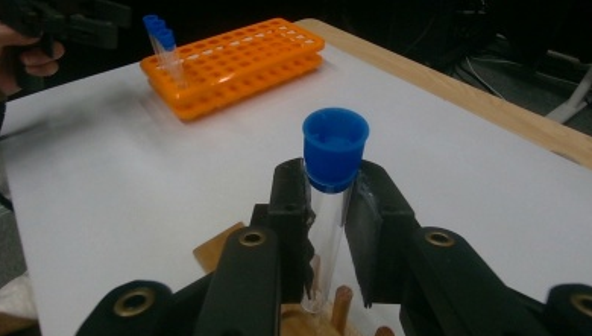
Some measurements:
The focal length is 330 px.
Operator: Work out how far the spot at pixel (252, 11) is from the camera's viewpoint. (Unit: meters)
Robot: 1.302 m
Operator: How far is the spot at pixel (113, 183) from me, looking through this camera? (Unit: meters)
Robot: 0.356 m
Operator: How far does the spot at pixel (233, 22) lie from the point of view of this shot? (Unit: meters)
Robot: 1.246 m
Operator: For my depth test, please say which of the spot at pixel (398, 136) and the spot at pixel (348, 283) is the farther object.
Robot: the spot at pixel (398, 136)
